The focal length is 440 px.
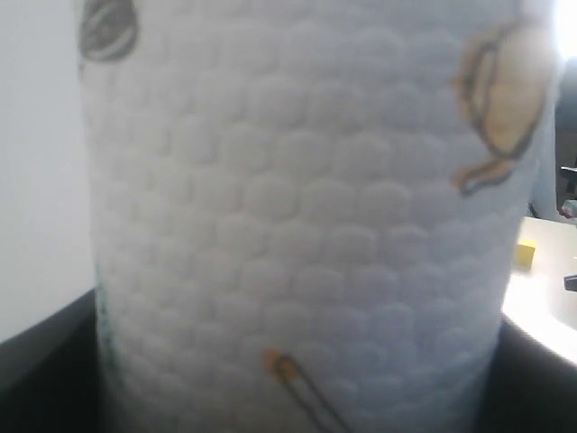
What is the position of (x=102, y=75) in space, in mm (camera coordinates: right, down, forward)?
(-25, -17, 61)

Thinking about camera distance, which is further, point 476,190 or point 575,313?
point 575,313

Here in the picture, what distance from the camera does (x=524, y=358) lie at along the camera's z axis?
0.243 feet

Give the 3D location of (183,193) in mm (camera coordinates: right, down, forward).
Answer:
(-14, 0, 60)

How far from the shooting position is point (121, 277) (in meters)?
0.069

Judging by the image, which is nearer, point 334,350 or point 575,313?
point 334,350

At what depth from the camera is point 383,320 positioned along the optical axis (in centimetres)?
6.4

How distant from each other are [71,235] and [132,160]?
608 mm

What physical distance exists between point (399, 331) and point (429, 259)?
12 millimetres

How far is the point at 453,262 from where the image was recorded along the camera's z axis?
0.064 metres

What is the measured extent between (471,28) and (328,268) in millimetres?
35

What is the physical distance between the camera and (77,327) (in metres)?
0.077

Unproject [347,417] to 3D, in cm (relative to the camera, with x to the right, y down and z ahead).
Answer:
(0.9, 3.3, 6.7)

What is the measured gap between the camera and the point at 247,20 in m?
0.054

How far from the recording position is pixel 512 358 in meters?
0.076

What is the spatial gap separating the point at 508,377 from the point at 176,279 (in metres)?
0.059

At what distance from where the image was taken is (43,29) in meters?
0.583

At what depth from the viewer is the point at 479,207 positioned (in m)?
0.063

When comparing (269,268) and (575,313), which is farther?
(575,313)
